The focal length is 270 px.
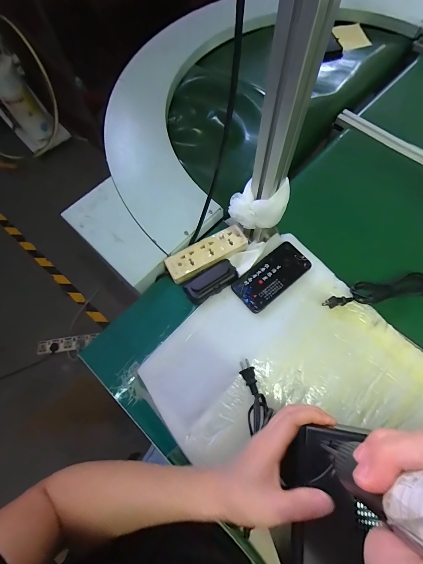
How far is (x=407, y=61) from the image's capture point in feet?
2.747

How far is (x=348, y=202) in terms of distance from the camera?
729 mm

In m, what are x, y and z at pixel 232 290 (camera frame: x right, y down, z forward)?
(0.041, 0.017, 0.533)

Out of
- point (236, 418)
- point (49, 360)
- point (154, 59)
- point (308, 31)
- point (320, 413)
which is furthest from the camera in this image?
point (49, 360)

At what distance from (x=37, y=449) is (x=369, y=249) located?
1.333 metres

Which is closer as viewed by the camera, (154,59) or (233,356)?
(233,356)

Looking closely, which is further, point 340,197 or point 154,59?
point 154,59

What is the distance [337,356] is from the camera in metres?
0.488

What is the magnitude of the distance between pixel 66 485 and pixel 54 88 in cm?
165.9

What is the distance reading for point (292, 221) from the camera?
30.26 inches

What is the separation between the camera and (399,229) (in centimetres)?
68.7

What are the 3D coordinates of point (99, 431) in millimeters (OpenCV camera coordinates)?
(-422, 565, 1034)

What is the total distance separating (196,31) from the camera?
881mm

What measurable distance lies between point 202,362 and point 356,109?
0.788 metres

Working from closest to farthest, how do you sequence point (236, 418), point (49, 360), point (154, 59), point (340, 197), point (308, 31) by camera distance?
point (308, 31) → point (236, 418) → point (340, 197) → point (154, 59) → point (49, 360)

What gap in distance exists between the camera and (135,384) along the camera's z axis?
491 millimetres

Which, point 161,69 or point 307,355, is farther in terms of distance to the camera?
point 161,69

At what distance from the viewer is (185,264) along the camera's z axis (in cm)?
54.2

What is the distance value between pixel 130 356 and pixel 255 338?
23.7cm

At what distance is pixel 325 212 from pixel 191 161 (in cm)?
38.6

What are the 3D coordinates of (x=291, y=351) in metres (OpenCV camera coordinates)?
(0.145, 0.125, 0.495)

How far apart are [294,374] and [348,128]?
2.161 feet

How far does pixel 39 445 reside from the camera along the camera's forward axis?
3.430ft
